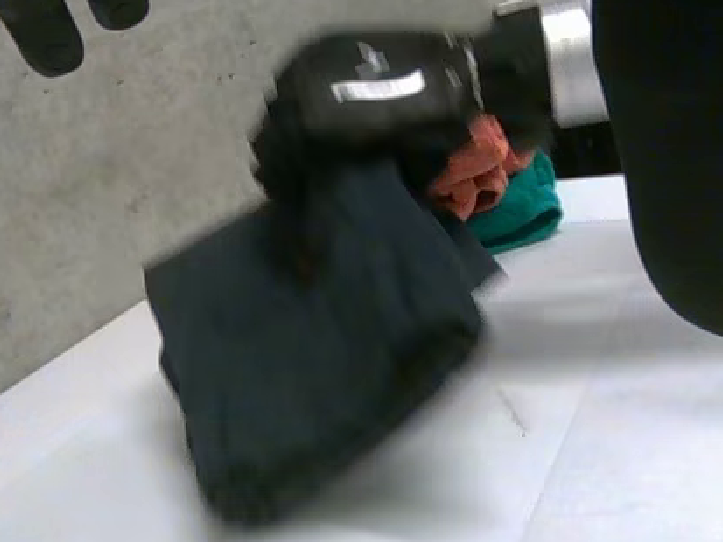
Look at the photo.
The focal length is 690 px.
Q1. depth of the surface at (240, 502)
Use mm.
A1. It's about 373 mm away.

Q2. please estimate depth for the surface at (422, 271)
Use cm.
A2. It's roughly 32.8 cm from the lens.

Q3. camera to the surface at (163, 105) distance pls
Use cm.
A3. About 84.1 cm from the camera.

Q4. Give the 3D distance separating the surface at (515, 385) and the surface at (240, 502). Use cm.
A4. It comes to 18.3 cm.

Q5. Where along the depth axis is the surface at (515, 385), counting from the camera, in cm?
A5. About 44.4 cm from the camera.

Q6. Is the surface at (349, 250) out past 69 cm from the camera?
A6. Nope.

